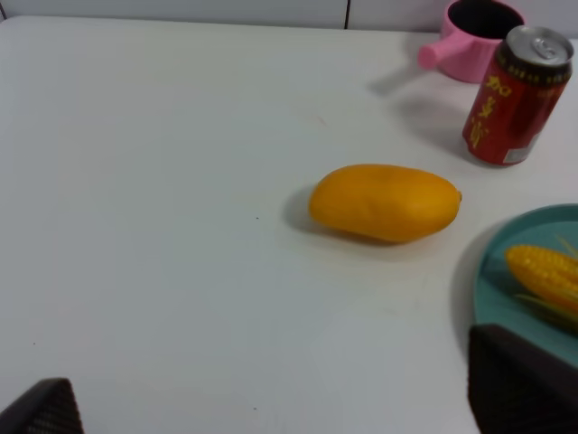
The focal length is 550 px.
the mango depth from viewpoint = 17.2in
the mango estimated length = 4.7in
the mango width, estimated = 2.6in
